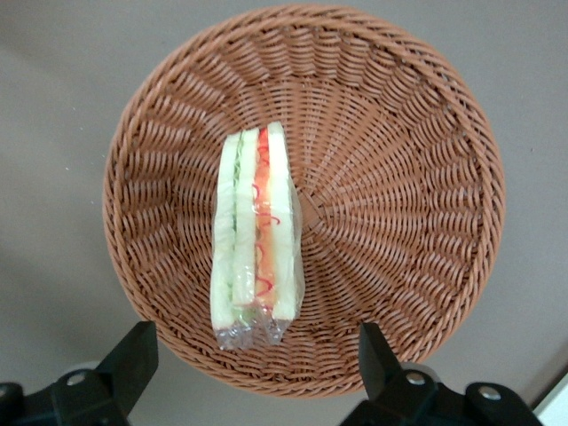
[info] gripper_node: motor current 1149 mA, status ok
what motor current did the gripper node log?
1149 mA
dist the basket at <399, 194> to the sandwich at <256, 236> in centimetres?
13.5
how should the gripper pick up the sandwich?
grip it gently across its narrow sides so the soft bread doesn't get squashed.
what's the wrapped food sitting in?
it's sitting in a round woven wicker basket.
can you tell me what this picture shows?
a plastic-wrapped sandwich with green and red fillings lies in a round brown wicker basket on a grey surface, with black gripper fingers at the bottom edge.
